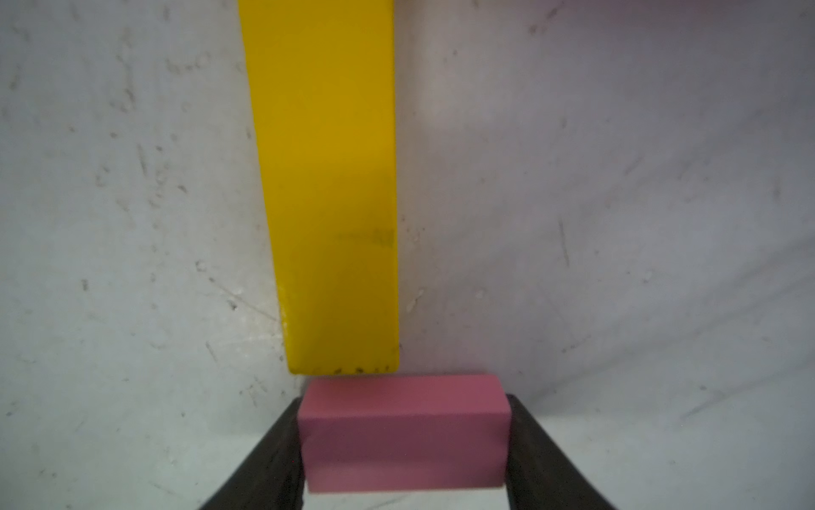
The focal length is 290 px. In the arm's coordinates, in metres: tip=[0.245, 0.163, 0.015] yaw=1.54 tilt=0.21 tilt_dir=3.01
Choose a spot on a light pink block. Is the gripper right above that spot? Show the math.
Light pink block: pixel (389, 432)
Where the gripper would land: (404, 413)
Gap right in the image ~ -0.004 m
Gap up in the image ~ 0.005 m (measured in the arm's xy plane; from this camera angle, the point appears below the landing spot)
Image right, in the arm's axes = (cos(yaw), sin(yaw)) = (cos(1.54), sin(1.54)) = (0.031, 1.000)
Image up, in the arm's axes = (-sin(yaw), cos(yaw)) = (-1.000, 0.031)
Move = gap right * image right + gap up * image up = -0.004 * (0.031, 1.000) + 0.005 * (-1.000, 0.031) = (-0.005, -0.004) m
Target = tip + move = (0.245, 0.163) + (-0.005, -0.004) = (0.240, 0.159) m
Length of the move = sqrt((-0.005)**2 + (-0.004)**2) = 0.006 m
Lined up (within 0.02 m)? 0.006 < 0.02, so yes
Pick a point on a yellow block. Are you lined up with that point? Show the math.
Yellow block: pixel (318, 45)
Where the gripper would land: (404, 413)
Gap right in the image ~ -0.018 m
Gap up in the image ~ 0.095 m
Image right, in the arm's axes = (cos(yaw), sin(yaw)) = (cos(1.54), sin(1.54)) = (0.031, 1.000)
Image up, in the arm's axes = (-sin(yaw), cos(yaw)) = (-1.000, 0.031)
Move = gap right * image right + gap up * image up = -0.018 * (0.031, 1.000) + 0.095 * (-1.000, 0.031) = (-0.096, -0.015) m
Target = tip + move = (0.245, 0.163) + (-0.096, -0.015) = (0.149, 0.148) m
Length of the move = sqrt((-0.096)**2 + (-0.015)**2) = 0.097 m
Lined up (within 0.02 m)? 0.097 >= 0.02, so no
